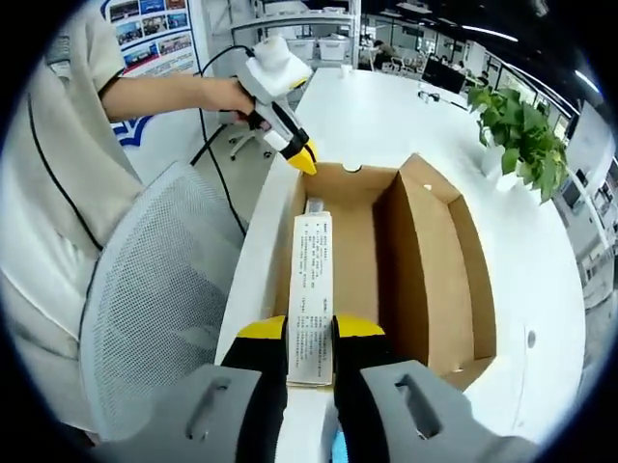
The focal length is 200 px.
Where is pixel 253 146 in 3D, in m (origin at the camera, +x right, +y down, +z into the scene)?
(-0.544, -0.789, 1.794)

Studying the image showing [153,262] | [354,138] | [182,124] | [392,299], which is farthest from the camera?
[182,124]

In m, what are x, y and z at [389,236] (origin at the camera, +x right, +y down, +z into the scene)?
(0.124, 0.014, 0.301)

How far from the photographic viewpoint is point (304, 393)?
196mm

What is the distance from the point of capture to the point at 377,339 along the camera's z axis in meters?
0.080

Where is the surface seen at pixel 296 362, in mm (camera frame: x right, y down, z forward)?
(-7, 77, 98)

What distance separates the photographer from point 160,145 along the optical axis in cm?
121.3

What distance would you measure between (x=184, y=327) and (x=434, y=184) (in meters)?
0.458

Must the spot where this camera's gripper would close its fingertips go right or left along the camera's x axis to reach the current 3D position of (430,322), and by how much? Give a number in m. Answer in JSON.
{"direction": "right", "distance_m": 0.110}

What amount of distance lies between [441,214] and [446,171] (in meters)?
0.218

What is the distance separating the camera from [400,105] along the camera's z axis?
68.1cm

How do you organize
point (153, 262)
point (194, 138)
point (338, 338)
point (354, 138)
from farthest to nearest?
point (194, 138), point (354, 138), point (153, 262), point (338, 338)

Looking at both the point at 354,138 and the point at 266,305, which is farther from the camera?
the point at 354,138

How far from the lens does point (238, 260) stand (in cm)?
30.7

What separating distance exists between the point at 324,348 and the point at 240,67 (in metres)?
0.282

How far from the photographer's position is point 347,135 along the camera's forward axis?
0.510 metres

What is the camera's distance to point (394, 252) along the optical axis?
27.4 centimetres

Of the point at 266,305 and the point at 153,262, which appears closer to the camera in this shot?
the point at 153,262

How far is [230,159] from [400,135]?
159.4 centimetres

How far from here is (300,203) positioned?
1.012ft

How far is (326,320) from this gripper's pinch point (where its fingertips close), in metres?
0.017

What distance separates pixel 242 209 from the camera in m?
1.378

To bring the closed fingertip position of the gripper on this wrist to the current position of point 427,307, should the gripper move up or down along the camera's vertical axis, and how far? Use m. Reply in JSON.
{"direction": "down", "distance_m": 0.026}

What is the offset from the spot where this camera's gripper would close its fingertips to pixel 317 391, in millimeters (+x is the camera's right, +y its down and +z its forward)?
(-2, 152, 69)

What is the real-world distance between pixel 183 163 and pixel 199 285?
0.175 meters

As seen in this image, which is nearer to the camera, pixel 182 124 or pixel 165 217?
pixel 165 217

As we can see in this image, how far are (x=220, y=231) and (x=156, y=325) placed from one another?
0.576 feet
